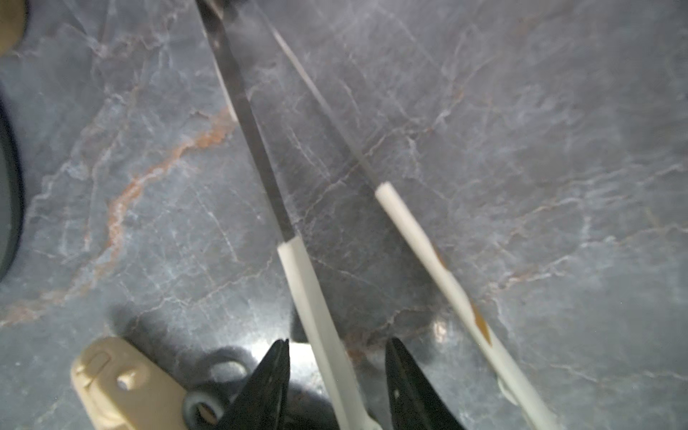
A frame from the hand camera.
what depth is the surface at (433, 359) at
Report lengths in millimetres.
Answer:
I'd say 95 millimetres.
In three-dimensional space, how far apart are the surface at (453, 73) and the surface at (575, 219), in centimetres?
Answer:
Estimated: 6.1 centimetres.
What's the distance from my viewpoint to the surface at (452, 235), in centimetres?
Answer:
8.7 centimetres.
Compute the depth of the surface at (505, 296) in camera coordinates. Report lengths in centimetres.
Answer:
Depth: 8.7 centimetres.
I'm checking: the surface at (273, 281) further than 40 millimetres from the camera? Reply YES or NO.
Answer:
YES.
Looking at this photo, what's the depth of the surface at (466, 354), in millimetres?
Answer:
It's roughly 93 millimetres from the lens.
